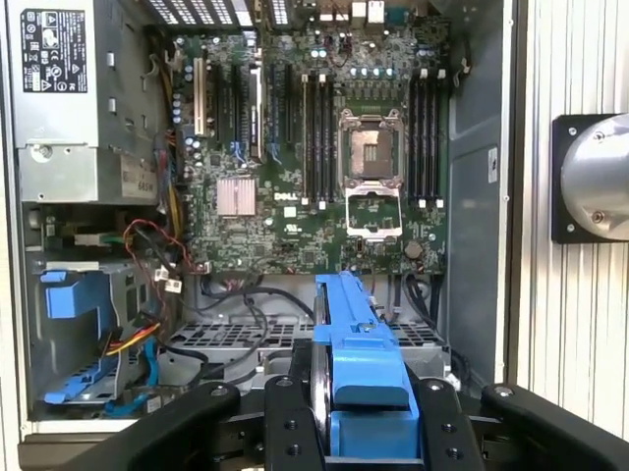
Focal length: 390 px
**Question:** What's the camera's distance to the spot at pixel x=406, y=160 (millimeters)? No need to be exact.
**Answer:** 459

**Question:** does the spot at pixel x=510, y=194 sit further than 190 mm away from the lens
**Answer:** yep

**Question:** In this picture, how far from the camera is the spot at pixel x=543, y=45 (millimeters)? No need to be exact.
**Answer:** 472

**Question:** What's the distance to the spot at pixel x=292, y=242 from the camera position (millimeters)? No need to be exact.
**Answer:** 464

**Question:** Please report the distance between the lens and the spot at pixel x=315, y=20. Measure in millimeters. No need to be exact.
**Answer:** 441

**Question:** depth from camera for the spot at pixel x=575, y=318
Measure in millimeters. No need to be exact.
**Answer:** 501

